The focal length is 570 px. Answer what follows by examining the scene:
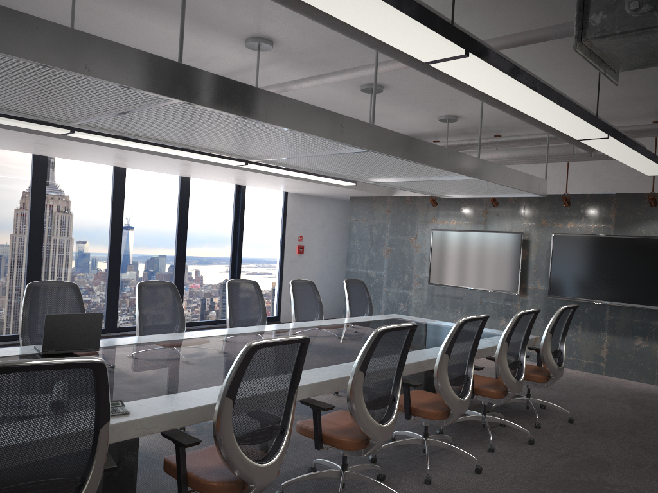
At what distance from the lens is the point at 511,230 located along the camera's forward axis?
8.89 meters

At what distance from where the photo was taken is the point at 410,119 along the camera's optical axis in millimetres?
7701

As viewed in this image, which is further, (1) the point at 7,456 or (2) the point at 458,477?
(2) the point at 458,477

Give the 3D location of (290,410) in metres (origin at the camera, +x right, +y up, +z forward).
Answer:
(-0.19, -0.83, 2.87)

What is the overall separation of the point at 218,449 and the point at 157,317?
2.71 metres

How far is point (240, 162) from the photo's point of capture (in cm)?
650

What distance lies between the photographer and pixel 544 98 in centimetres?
311

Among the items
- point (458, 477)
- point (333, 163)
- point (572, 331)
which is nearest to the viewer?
point (458, 477)

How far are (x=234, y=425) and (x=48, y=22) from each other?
1972 mm

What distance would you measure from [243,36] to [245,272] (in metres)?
6.01

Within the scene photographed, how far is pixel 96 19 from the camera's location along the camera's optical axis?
4748 mm

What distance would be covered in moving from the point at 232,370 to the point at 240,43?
352 cm

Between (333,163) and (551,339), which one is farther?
(551,339)

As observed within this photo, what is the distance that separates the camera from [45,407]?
2.04m

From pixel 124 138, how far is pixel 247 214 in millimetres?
4993

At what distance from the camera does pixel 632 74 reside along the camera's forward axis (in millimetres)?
5327

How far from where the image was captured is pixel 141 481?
12.0 ft

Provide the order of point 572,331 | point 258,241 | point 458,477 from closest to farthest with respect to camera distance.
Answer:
1. point 458,477
2. point 572,331
3. point 258,241

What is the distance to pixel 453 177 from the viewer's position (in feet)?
18.1

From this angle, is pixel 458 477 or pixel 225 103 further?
pixel 458 477

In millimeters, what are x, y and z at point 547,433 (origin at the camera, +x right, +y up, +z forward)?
(1984, -1698, 5167)

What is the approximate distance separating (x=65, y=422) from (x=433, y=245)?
8097 mm

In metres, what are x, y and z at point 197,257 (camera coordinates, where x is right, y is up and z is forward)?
(-2.24, -0.18, 9.71)
